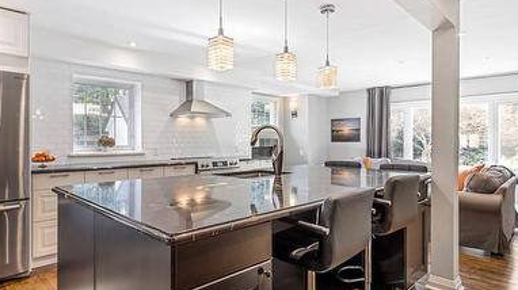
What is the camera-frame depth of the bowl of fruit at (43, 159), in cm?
367.0
